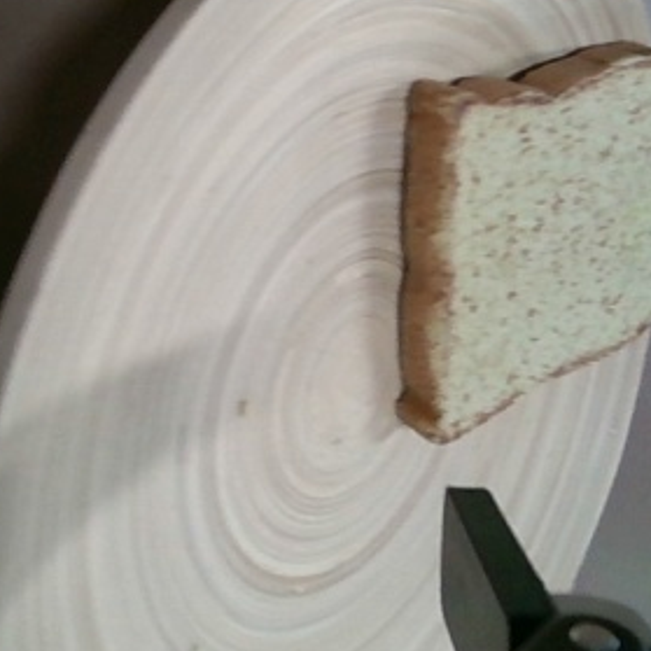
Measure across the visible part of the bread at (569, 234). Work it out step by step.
Actual size: about 11.1 cm
Endpoints: (568, 371), (572, 51)
Size in the image = sqrt((572 - 568)^2 + (371 - 51)^2) = 320 px
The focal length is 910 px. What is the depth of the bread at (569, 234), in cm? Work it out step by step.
Depth = focal length * actual size / size in the image = 910 * 11.1 / 320 = 31.6 cm
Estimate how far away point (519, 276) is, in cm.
28.6
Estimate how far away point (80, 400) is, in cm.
17.7
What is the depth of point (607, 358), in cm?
35.6
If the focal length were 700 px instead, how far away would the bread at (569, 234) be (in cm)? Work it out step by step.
Depth = focal length * actual size / size in the image = 700 * 11.1 / 320 = 24.3 cm
